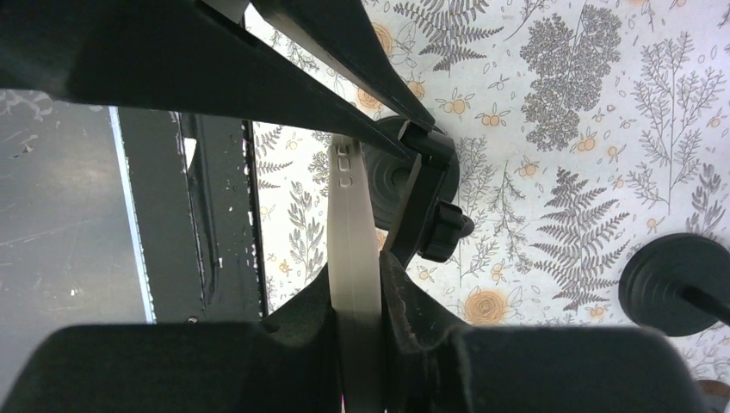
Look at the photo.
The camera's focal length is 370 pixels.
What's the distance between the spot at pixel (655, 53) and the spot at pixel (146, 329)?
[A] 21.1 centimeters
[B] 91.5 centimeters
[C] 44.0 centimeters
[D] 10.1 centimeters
C
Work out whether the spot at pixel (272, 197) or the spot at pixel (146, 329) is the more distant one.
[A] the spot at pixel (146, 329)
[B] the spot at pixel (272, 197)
B
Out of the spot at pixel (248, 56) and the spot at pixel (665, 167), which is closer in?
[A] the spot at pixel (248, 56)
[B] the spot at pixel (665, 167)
A
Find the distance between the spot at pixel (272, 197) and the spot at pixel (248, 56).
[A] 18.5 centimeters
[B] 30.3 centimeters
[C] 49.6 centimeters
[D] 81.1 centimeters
B
